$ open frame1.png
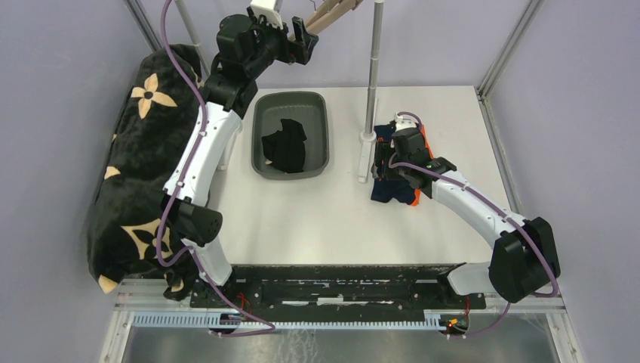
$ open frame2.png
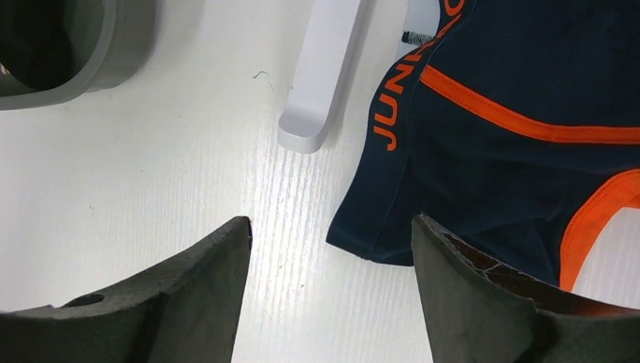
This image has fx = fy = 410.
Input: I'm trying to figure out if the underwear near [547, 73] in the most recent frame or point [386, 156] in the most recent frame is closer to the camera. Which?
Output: Pretty sure it's the underwear near [547, 73] in the most recent frame.
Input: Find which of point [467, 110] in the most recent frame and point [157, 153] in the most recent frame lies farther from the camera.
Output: Point [157, 153] in the most recent frame is the more distant one.
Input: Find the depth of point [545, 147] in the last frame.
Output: About 21.3 cm from the camera.
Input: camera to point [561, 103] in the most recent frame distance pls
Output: Estimated at 21.2 cm.
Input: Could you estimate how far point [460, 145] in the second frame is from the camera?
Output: The depth is 22.7 cm.
